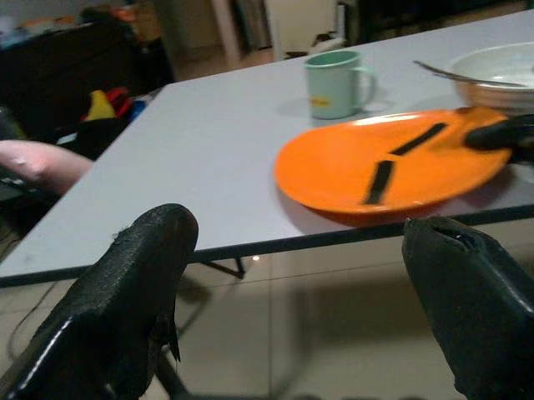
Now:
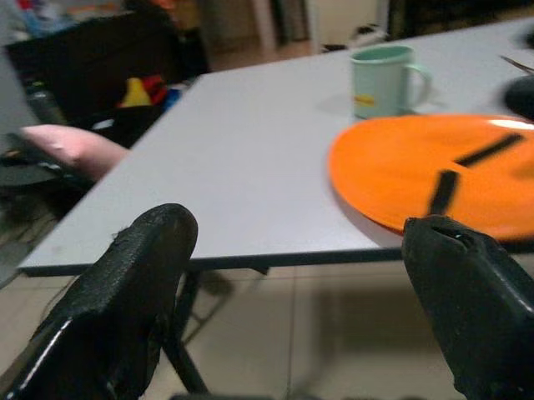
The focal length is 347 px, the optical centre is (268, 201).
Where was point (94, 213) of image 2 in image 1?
[64, 223]
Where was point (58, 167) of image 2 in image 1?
[22, 181]
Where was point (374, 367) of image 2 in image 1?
[350, 357]
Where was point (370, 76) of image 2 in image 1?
[323, 79]
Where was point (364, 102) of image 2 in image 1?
[319, 103]
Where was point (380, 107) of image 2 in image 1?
[335, 108]
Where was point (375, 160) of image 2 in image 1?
[330, 156]
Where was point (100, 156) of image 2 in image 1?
[65, 169]
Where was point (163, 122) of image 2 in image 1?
[129, 132]
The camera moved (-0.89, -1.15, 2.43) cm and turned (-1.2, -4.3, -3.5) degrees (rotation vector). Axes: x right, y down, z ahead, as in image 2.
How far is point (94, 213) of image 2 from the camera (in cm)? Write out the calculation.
Same point in image 1: (64, 223)
Lens distortion: small
With the camera's turn undone = (64, 223) rotated by (1.2, 4.3, 3.5) degrees = (97, 204)
Parallax in y = 204 - 213 = -9 px, too small to triangulate
Depth: about 40.7 cm
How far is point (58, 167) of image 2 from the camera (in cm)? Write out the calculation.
Same point in image 1: (22, 181)
Lens distortion: small
With the camera's turn undone = (22, 181) rotated by (1.2, 4.3, 3.5) degrees = (61, 161)
Parallax in y = 161 - 167 = -6 px, too small to triangulate
Depth: about 72.1 cm
